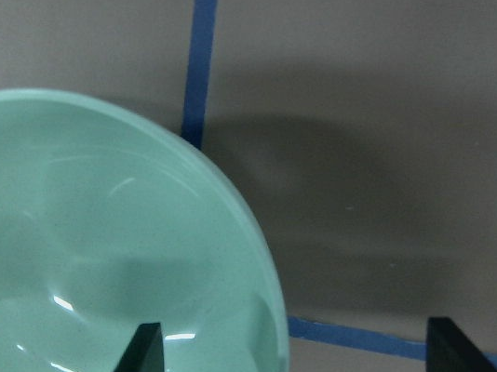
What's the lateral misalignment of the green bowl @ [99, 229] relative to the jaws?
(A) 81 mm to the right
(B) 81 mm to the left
B
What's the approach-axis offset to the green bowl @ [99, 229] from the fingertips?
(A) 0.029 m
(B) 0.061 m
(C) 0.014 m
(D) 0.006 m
A
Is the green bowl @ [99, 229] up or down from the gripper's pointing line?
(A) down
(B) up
B
